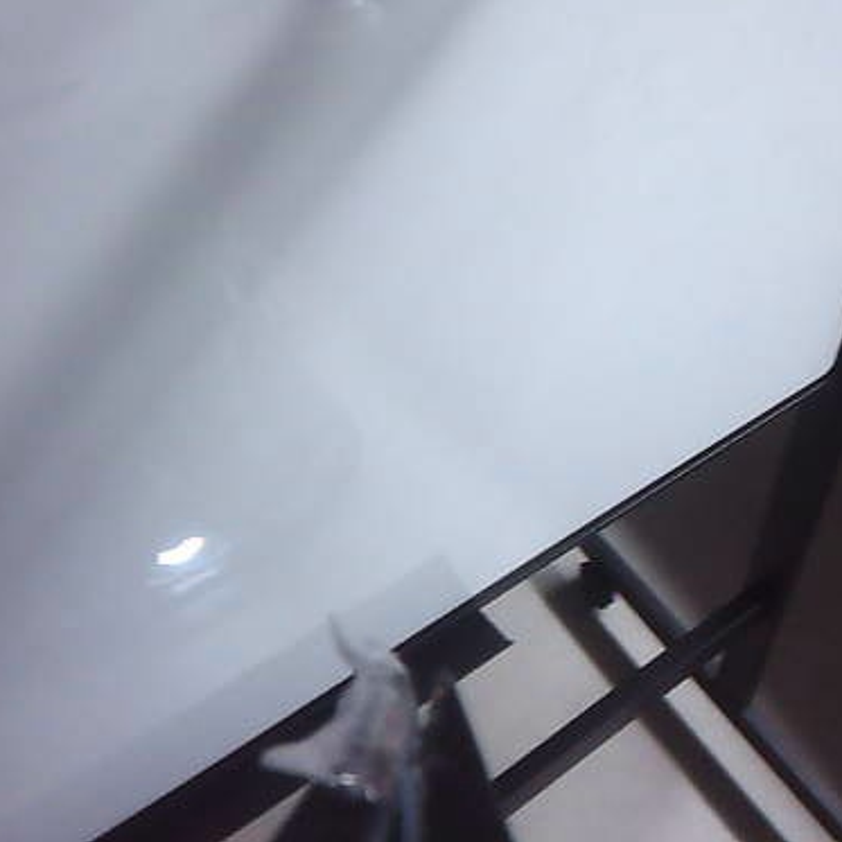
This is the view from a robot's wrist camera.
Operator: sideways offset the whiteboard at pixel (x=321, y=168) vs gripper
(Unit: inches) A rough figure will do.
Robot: 2 inches left
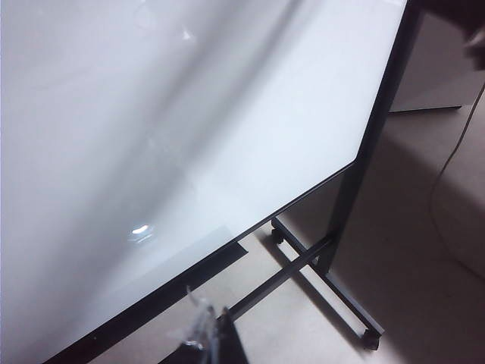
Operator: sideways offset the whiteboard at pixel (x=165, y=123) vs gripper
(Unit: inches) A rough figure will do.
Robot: 3 inches left
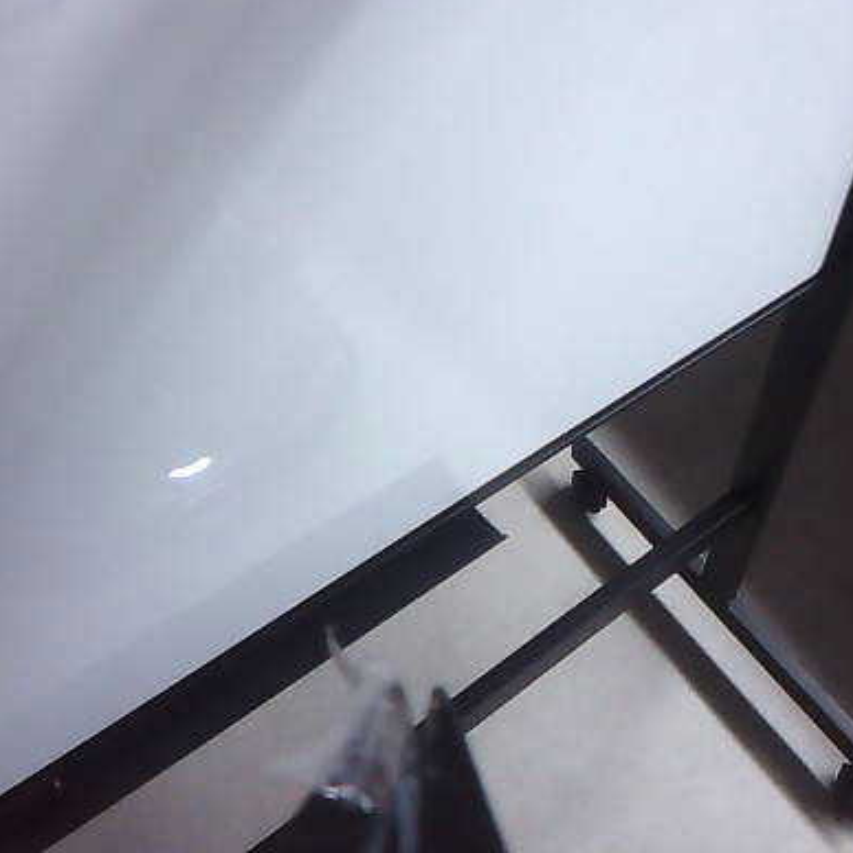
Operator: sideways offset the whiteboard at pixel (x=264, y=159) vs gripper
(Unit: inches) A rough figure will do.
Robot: 3 inches left
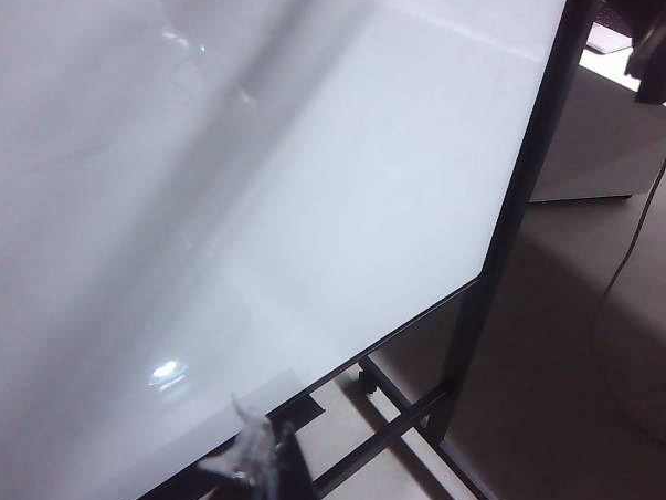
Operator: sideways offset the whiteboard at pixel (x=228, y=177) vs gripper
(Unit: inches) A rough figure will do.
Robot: 2 inches left
